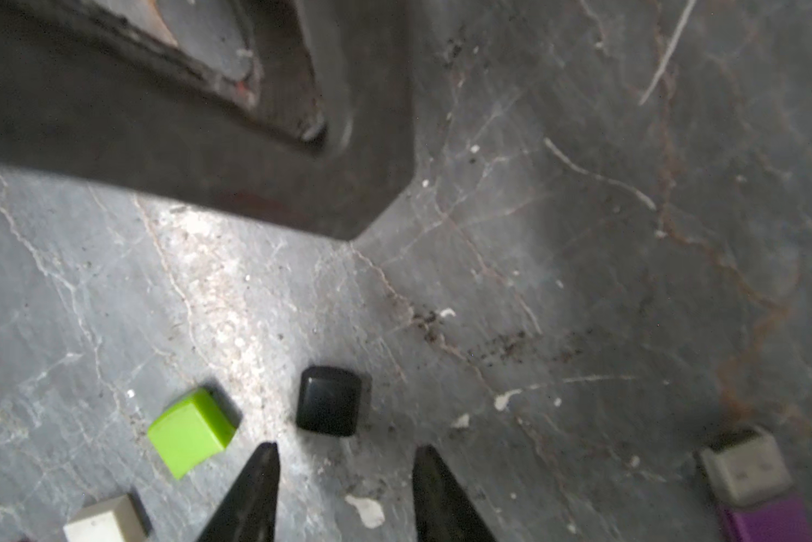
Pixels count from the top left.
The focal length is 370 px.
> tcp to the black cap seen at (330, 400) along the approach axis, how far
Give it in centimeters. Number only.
1.1
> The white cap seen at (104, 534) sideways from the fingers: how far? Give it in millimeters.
left 75
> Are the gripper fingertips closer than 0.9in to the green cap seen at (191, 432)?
No
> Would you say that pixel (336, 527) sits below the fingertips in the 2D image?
Yes
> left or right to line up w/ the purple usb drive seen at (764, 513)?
right
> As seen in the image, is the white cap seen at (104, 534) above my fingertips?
No
